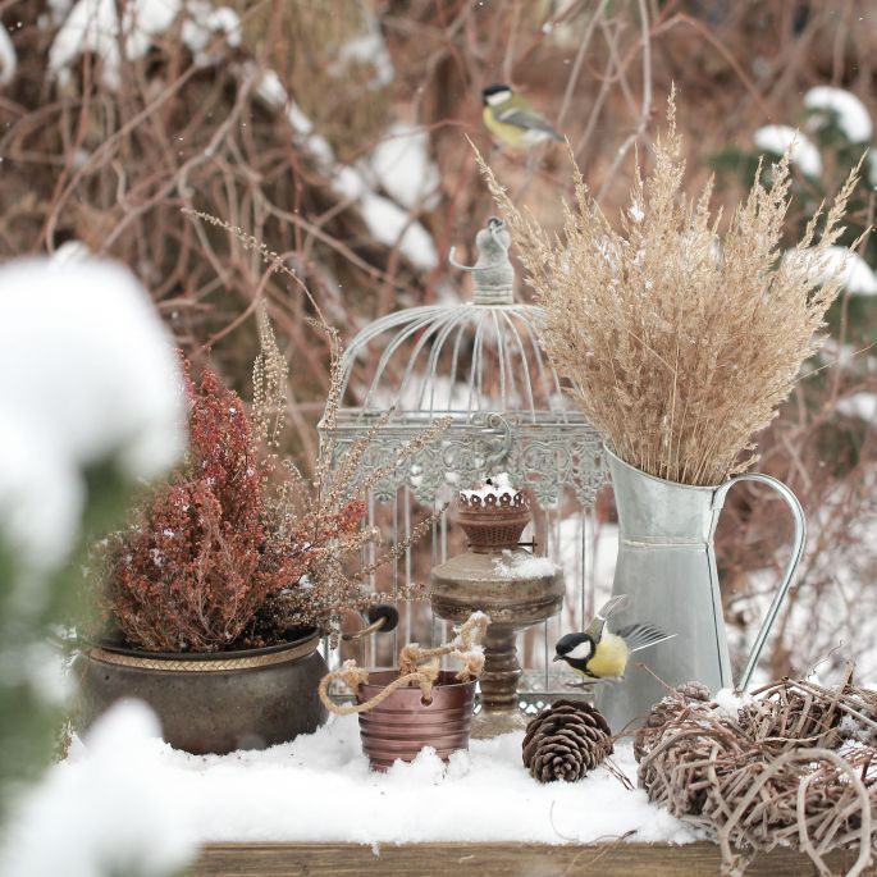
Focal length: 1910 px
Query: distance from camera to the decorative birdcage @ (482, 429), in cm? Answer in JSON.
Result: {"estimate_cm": 218.8}
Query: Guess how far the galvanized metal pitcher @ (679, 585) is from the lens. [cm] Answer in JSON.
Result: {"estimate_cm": 201.3}
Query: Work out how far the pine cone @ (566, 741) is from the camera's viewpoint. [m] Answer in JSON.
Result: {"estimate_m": 1.879}
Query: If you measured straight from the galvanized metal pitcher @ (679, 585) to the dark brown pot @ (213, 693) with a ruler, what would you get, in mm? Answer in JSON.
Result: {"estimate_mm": 499}
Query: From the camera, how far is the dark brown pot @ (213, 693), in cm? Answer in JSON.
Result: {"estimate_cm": 191.1}
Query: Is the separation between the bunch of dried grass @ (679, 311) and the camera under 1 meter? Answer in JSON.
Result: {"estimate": false}
